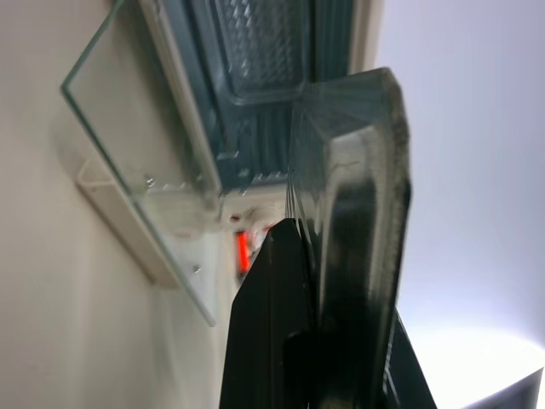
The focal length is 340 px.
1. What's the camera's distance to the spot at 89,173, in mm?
202 mm or so.
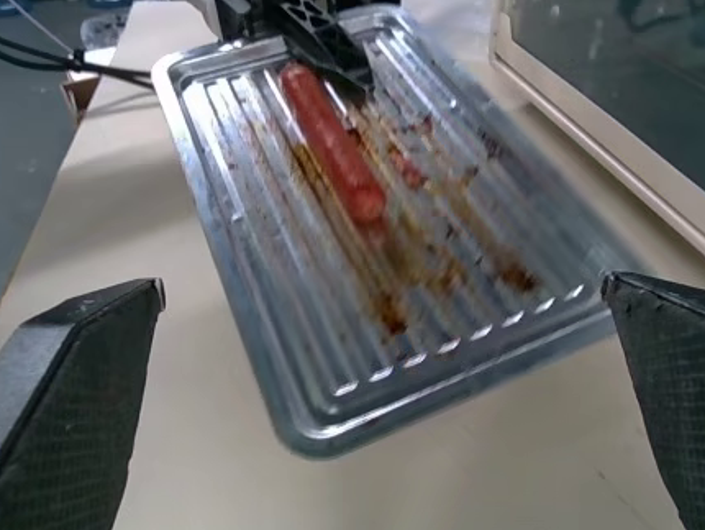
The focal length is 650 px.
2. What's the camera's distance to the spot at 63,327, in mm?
76 mm or so.
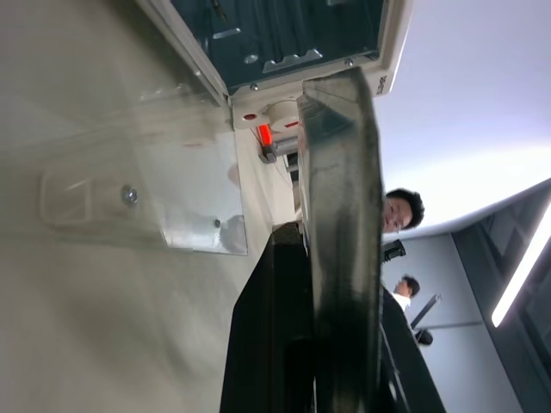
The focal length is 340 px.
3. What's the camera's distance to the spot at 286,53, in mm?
337 mm or so.
